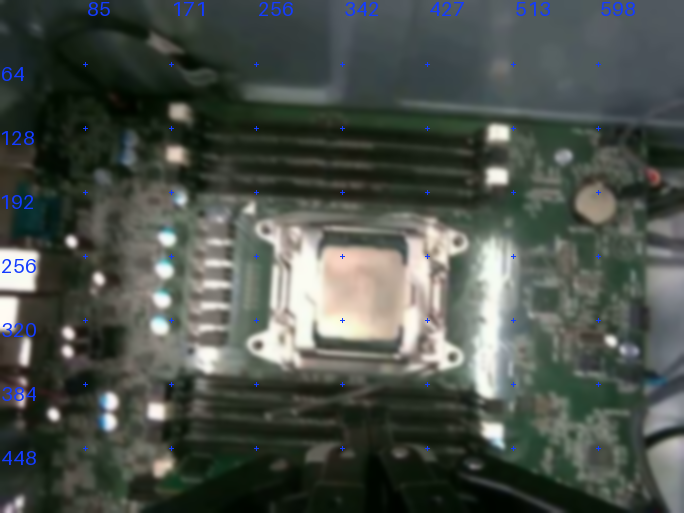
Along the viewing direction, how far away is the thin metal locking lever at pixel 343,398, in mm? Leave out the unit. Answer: 200
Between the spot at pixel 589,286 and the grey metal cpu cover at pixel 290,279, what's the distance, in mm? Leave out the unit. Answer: 147
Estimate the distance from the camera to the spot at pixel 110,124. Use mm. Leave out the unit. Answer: 208
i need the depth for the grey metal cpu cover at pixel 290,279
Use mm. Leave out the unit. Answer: 201
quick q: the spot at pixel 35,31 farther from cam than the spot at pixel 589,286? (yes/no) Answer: no
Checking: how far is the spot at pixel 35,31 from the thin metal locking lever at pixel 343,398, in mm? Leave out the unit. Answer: 194
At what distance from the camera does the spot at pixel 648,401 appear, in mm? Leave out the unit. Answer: 187
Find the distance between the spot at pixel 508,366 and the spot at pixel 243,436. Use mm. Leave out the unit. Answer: 131
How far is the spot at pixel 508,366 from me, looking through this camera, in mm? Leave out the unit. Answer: 205
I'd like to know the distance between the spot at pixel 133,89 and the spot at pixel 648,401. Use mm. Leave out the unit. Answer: 280
